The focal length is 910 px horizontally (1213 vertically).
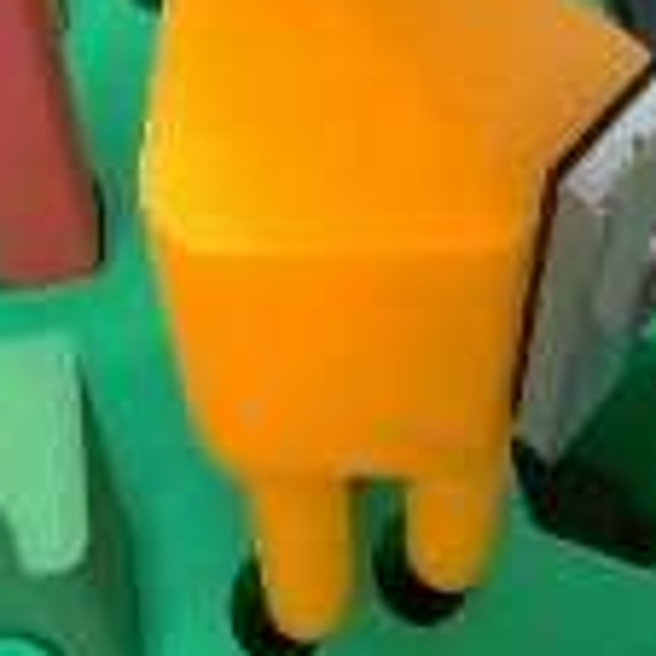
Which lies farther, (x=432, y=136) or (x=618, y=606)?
(x=618, y=606)

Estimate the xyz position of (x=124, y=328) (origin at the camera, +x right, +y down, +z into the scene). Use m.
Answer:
(-0.050, 0.000, 0.226)

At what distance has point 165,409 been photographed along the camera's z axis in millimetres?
215

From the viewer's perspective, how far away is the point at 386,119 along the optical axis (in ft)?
0.392

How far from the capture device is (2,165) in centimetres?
20.6

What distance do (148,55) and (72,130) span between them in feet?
0.220

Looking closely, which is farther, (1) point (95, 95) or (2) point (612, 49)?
(1) point (95, 95)

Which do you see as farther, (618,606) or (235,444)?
(618,606)

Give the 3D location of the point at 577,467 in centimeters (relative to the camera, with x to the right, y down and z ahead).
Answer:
(7.4, 3.1, 26.3)

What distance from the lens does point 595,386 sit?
0.127 metres

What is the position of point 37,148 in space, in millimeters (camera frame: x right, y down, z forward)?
(-64, -30, 205)

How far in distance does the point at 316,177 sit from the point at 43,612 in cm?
7.9

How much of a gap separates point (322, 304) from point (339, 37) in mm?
32

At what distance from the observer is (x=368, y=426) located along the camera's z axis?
5.09 inches

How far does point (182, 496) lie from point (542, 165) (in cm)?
11.7

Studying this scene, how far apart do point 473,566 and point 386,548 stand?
0.131ft

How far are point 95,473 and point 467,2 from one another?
0.089 m

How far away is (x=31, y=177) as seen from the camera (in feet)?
0.687

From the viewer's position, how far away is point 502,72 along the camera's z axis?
124 mm

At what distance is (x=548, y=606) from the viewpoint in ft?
0.633

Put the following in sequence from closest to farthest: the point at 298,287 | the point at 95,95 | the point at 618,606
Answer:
1. the point at 298,287
2. the point at 618,606
3. the point at 95,95

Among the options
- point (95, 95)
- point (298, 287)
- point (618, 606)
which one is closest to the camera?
point (298, 287)

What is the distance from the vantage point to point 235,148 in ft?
0.387
